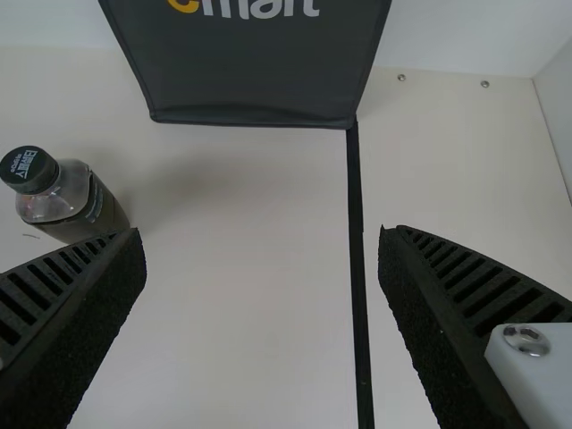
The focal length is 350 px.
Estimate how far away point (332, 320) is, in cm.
41.1
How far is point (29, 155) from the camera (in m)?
0.291
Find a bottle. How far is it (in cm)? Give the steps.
Location: (66, 196)
Edge pixels: (28, 224), (91, 170)
Size in the image = √((91 − 28)² + (224 − 170)²) = 83 px
True size ≈ 7.3 cm
Depth = focal length × true size ÷ size in the image = 350 × 7.3 ÷ 83 = 30.8 cm
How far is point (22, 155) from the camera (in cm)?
29.1
